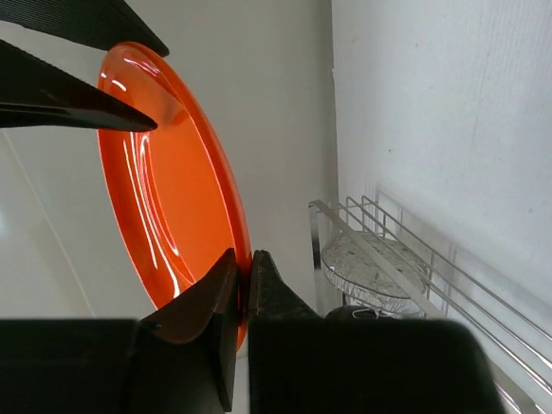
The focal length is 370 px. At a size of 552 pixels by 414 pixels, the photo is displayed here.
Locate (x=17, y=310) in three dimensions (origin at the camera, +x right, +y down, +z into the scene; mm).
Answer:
(-476, 191, 656)

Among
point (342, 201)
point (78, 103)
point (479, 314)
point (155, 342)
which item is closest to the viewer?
point (155, 342)

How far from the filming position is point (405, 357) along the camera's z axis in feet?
0.103

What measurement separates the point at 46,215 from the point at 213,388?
64.2 cm

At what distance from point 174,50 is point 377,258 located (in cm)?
42.3

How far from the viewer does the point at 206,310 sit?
0.082 m

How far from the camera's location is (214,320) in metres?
0.077

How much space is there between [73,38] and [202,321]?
6.09 inches

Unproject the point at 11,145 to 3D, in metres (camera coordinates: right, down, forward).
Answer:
(-0.396, -0.092, 0.539)

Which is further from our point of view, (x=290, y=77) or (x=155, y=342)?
(x=290, y=77)

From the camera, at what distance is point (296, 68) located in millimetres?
640

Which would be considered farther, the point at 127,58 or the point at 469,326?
the point at 469,326

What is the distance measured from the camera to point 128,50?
0.156m

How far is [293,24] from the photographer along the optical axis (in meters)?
0.606

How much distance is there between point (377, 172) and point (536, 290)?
0.282m

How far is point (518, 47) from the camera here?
32.5 centimetres

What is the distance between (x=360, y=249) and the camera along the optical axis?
19.65 inches

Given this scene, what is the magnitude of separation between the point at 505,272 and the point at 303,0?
48.6 centimetres

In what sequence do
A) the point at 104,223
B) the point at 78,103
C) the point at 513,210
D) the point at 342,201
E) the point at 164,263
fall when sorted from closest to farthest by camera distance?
1. the point at 78,103
2. the point at 164,263
3. the point at 513,210
4. the point at 104,223
5. the point at 342,201

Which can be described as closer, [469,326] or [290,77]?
[469,326]

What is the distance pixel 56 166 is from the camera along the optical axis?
0.572 m

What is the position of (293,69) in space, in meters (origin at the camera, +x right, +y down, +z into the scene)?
(0.029, -0.233, 0.639)

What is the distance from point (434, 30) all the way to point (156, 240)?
0.370 meters
